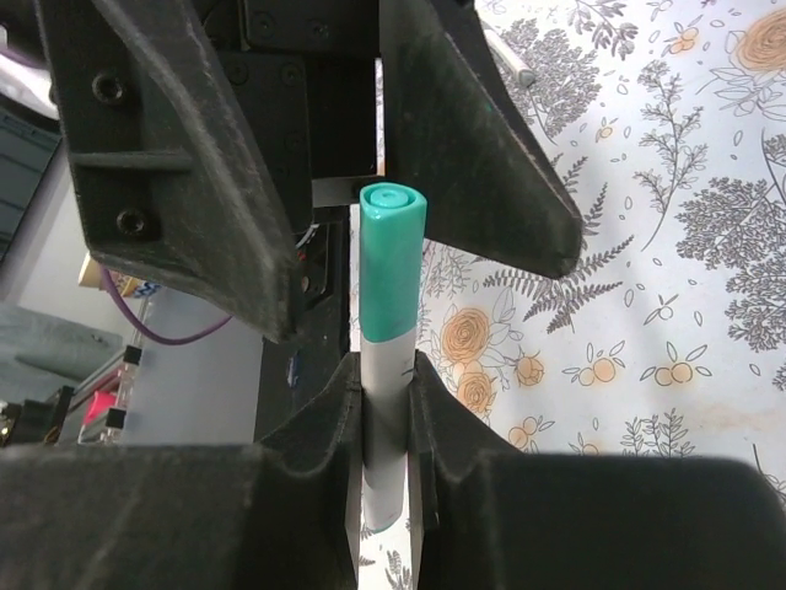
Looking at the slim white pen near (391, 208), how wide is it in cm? About 1.2 centimeters across.
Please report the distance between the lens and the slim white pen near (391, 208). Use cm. Roughly 8.2 centimeters.
